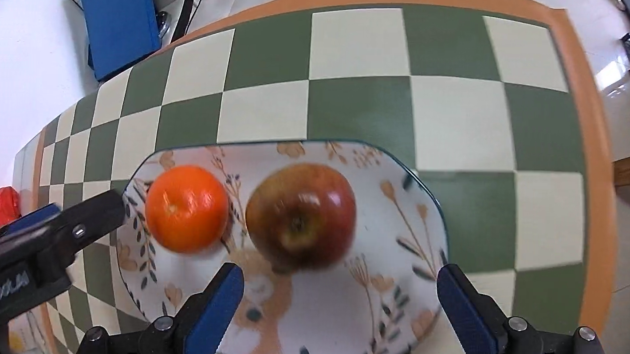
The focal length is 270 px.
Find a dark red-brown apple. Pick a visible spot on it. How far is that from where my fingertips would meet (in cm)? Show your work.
Where the fingertips would meet: pixel (341, 267), depth ≈ 12.9 cm
Dark red-brown apple: pixel (300, 216), depth ≈ 13.1 cm
Ahead = object depth − fingertip depth = 13.1 − 12.9 = 0.2 cm
Right of the fingertips ≈ -2.0 cm
Down from the fingertips ≈ -2.5 cm
Distance = √(ahead² + right² + down²) = √(0.2² + (-2.0)² + (-2.5)²) = 3.2 cm
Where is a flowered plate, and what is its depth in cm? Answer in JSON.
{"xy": [344, 320], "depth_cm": 17.5}
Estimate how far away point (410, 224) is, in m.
0.167
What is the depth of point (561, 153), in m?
0.169
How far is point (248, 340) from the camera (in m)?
0.175
